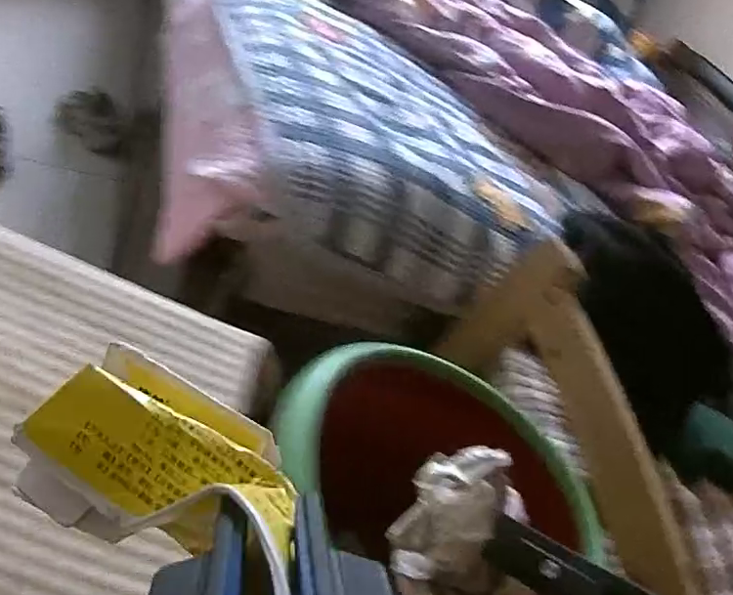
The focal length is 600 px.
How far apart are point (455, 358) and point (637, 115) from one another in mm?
950

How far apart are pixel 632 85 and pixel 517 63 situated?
486 mm

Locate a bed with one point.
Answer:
(375, 140)

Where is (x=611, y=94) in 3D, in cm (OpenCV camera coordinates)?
(53.4, -44.0, 116.8)

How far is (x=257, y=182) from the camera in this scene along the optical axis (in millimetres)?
461

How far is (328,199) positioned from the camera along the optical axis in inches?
18.95

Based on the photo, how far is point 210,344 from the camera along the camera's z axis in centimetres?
35.9

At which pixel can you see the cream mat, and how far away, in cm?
(43,306), 30.8 cm

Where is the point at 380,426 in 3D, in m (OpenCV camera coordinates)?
(0.012, 0.095, 0.442)

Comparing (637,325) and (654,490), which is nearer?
(654,490)

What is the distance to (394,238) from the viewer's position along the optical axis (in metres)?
0.539

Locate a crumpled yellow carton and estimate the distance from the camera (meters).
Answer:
(150, 457), 0.118 meters

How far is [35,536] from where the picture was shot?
22.2 cm

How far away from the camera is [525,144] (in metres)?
1.036

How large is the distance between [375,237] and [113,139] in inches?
33.39

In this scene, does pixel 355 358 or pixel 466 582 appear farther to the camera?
pixel 355 358

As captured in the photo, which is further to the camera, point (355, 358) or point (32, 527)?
point (355, 358)

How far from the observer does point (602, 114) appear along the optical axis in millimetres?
1152

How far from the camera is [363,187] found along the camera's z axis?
0.506m

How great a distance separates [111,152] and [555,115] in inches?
34.38
